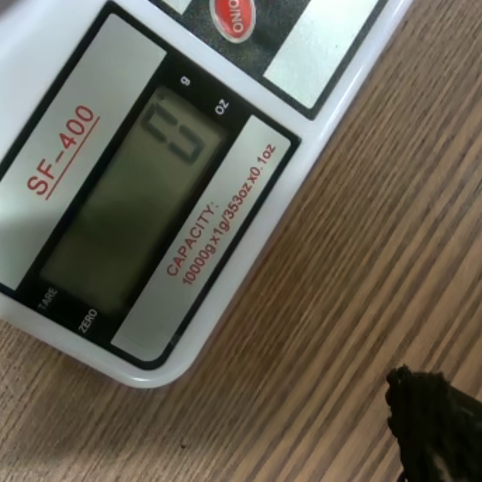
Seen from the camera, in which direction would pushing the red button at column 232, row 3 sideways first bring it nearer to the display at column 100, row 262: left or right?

left

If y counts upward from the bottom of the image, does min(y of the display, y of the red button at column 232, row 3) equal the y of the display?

yes

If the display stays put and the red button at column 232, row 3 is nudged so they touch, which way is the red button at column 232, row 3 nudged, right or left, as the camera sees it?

left

